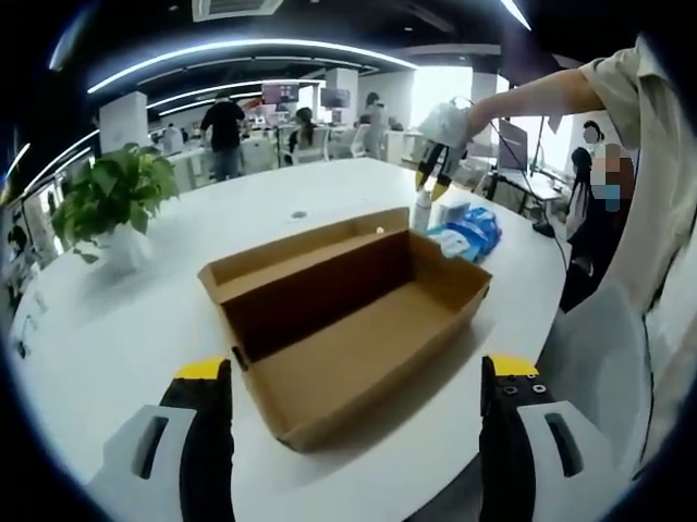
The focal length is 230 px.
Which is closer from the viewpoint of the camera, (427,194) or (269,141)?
(427,194)

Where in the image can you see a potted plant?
(109, 200)

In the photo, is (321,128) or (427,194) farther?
(321,128)

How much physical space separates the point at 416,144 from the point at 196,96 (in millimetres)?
5814

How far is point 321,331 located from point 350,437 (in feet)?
0.48

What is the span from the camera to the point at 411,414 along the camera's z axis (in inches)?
7.93

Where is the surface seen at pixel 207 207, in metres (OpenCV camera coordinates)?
(-0.503, -0.174, 0.641)

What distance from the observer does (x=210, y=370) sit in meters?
0.08

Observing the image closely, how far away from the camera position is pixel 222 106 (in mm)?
1808

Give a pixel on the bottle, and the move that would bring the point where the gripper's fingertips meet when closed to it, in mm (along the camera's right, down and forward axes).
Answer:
(420, 212), offset (136, -147, 338)

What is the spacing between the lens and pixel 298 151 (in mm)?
2438

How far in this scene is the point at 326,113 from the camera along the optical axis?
3.41 metres

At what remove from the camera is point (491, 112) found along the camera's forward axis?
296mm

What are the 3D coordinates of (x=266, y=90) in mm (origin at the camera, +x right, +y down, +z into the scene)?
(-1268, -2345, 2386)

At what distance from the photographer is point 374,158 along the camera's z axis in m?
3.54

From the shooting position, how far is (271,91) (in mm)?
2446

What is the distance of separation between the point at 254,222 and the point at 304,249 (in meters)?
0.22

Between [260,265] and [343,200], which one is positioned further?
[343,200]

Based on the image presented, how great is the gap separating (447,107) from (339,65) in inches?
251.74
